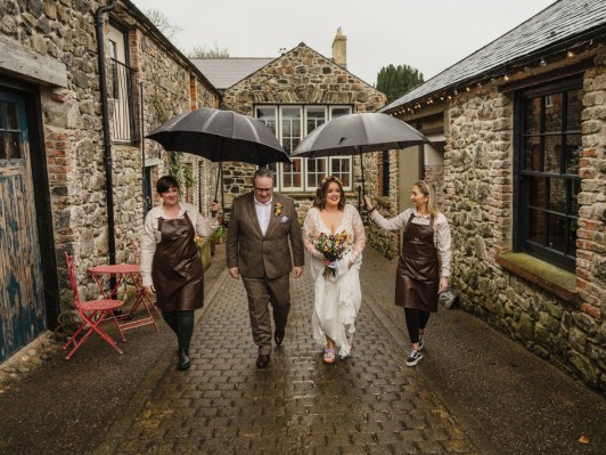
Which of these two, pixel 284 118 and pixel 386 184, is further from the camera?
pixel 284 118

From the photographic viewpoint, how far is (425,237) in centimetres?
510

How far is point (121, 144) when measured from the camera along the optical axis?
7.70 meters

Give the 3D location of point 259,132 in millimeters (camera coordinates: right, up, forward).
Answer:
(-417, 898, 4910)

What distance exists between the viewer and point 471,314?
7.03 meters

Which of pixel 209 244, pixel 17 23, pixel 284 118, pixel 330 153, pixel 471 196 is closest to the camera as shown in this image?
pixel 17 23

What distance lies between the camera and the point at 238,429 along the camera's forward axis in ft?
12.5

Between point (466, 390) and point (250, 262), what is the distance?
7.54 feet

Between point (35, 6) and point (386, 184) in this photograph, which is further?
point (386, 184)

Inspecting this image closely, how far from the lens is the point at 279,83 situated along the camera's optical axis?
16.0m

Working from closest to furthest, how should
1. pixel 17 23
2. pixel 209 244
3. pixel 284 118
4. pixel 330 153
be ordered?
pixel 17 23 → pixel 330 153 → pixel 209 244 → pixel 284 118

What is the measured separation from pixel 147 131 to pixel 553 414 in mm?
7286

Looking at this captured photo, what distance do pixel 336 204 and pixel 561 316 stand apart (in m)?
2.38

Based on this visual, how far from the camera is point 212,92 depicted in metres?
15.4

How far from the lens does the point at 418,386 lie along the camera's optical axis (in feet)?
15.1

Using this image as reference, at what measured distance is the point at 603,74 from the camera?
14.0 feet

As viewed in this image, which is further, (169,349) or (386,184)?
(386,184)

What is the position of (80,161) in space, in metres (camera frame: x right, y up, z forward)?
(-2.61, 0.77, 6.04)

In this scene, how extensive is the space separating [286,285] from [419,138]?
2.00 m

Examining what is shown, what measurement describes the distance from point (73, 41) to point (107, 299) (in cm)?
303

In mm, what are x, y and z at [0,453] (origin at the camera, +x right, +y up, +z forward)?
(-2048, -1527, 3483)

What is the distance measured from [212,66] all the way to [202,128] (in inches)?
659

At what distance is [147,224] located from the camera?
15.8 ft
